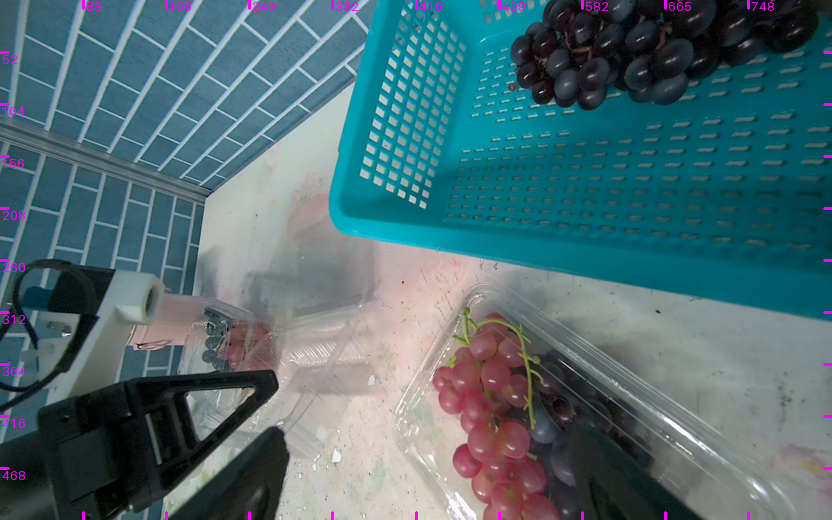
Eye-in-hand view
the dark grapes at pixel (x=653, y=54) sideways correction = 14.9 centimetres right
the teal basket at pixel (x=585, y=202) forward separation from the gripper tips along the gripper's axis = 16.4 centimetres
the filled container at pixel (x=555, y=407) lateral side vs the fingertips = right
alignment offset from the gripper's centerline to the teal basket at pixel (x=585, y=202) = 13.0 centimetres right, 2.8 centimetres up
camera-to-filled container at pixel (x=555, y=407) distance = 16.6 centimetres
